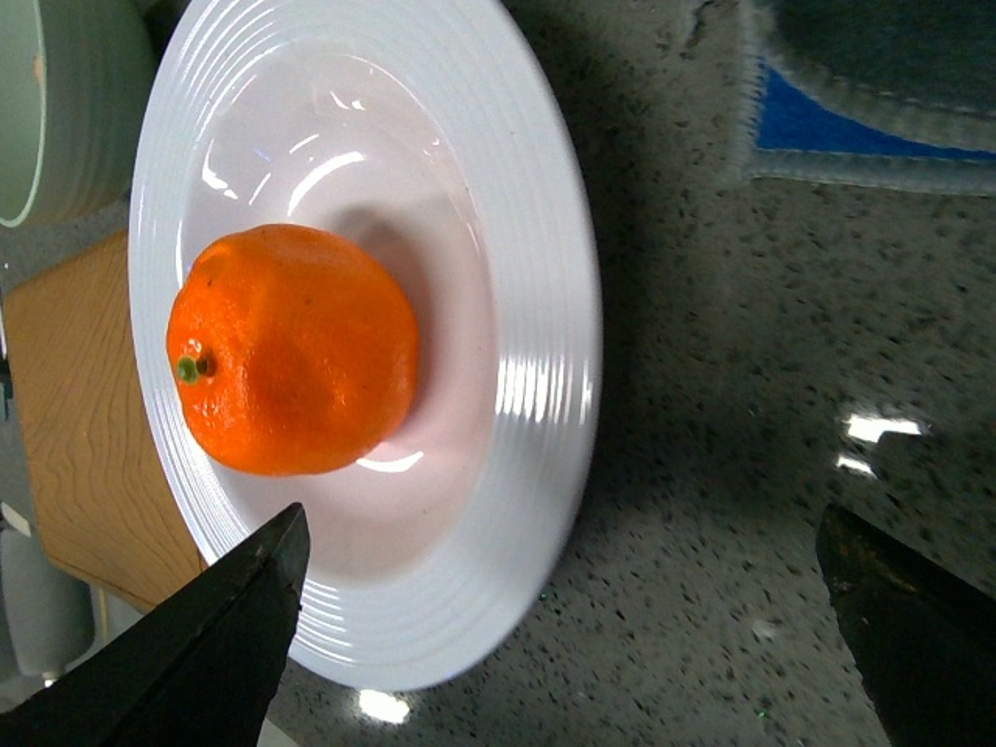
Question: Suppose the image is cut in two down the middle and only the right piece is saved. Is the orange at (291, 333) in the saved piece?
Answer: No

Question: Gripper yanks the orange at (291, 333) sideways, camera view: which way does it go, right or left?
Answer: Right

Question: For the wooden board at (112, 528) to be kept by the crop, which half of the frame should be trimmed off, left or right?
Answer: Right

